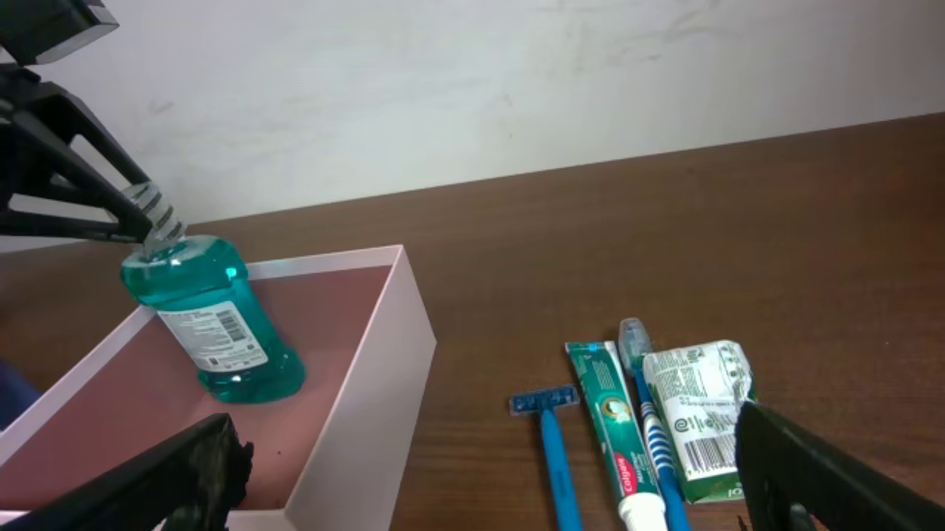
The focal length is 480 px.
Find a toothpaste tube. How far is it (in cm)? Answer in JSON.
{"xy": [641, 508], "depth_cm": 21.9}
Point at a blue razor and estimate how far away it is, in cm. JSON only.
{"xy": [539, 403], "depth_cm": 29.6}
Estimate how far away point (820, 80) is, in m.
0.52
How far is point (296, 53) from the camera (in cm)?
57.3
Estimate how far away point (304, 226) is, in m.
0.63
